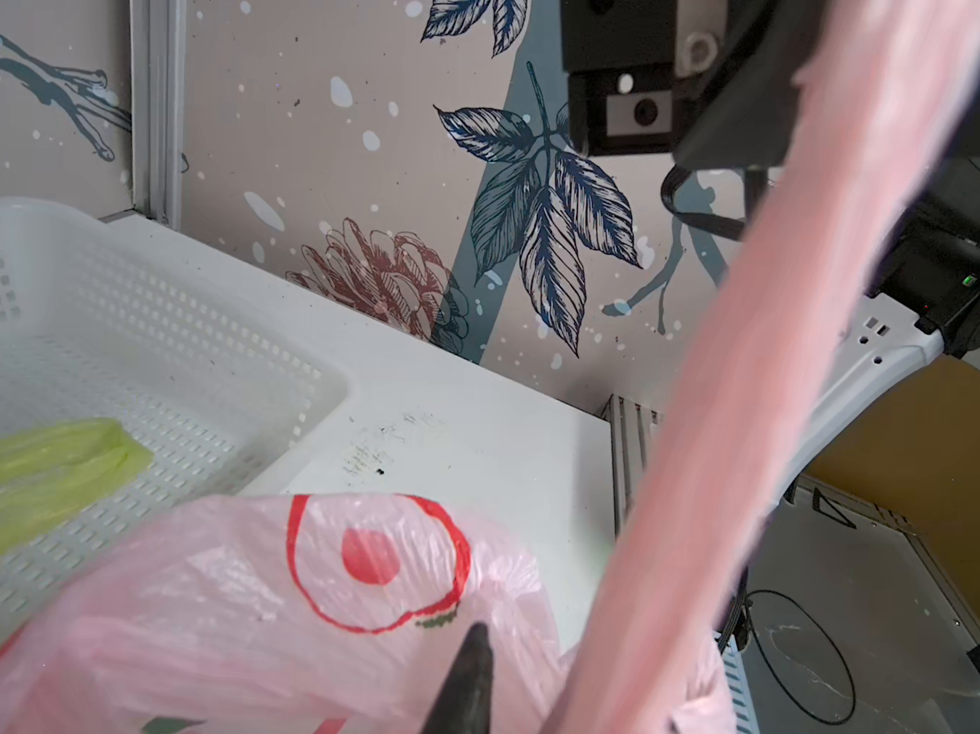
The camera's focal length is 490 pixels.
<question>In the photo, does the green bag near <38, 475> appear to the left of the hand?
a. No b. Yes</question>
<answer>b.</answer>
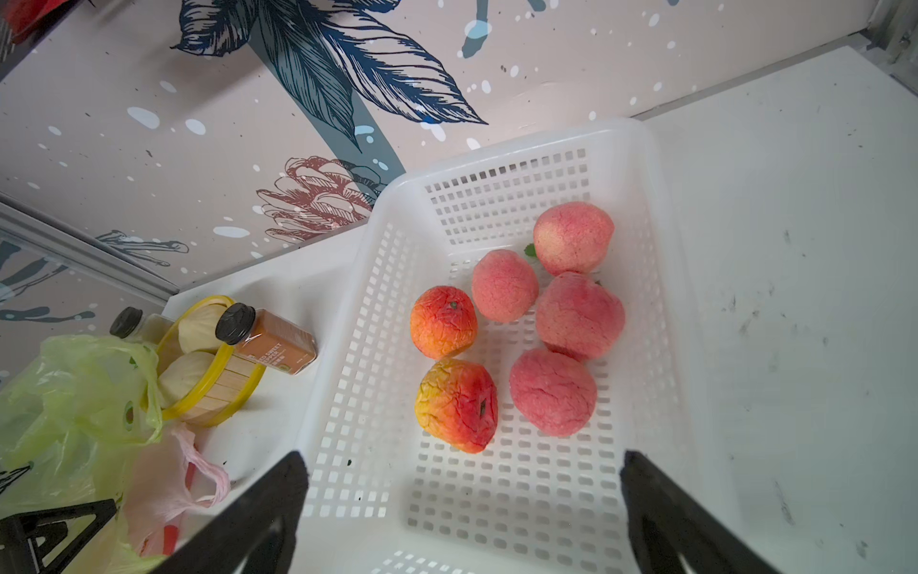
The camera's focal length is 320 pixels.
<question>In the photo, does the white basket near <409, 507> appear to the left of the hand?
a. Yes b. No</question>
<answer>a.</answer>
